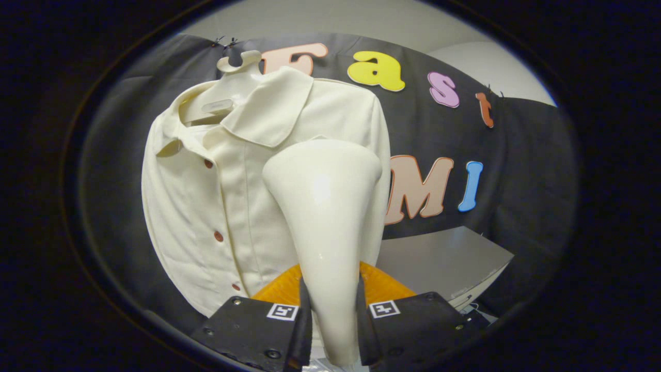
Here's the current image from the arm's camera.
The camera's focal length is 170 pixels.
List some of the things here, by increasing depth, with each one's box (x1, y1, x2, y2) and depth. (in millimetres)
1. cream button jacket: [141, 67, 390, 317]; 162 mm
2. purple letter: [428, 72, 460, 108]; 516 mm
3. blue letter: [458, 161, 483, 212]; 635 mm
4. yellow letter: [385, 156, 453, 225]; 638 mm

